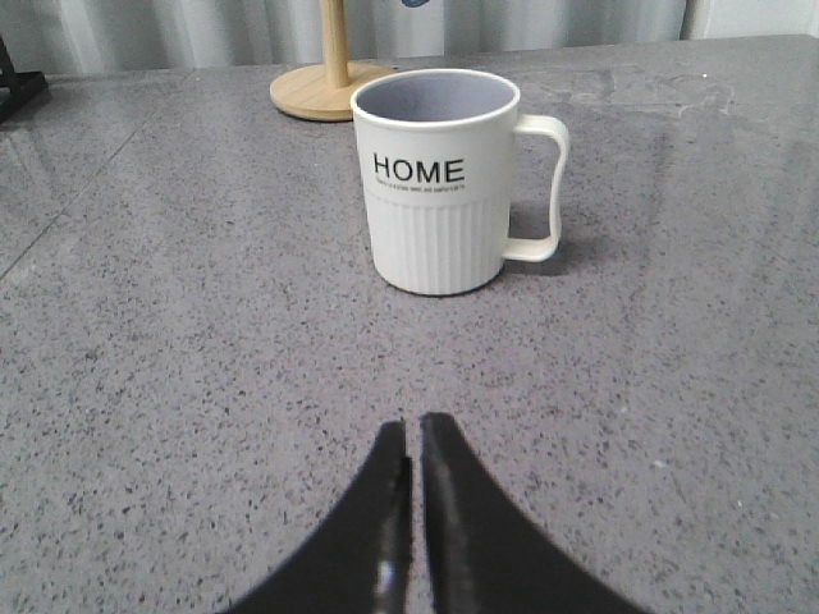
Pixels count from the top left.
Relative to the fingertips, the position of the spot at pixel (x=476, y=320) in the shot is higher.
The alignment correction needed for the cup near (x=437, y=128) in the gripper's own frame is 9 millimeters right and 41 millimeters up.
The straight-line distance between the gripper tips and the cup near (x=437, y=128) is 196 millimeters.
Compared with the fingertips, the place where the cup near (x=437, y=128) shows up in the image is higher.
